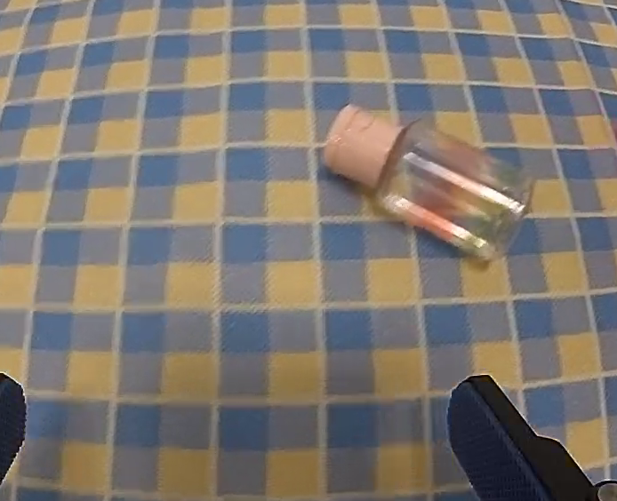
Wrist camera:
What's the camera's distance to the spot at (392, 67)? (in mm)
Roughly 193mm

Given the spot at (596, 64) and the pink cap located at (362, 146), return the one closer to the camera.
The pink cap located at (362, 146)

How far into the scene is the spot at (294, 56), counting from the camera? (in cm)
Roughly 19.3cm

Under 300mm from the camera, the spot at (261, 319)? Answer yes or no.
Yes

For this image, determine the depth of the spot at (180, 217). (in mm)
Roughly 167mm

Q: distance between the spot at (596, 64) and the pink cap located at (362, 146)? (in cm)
Roughly 12.8cm

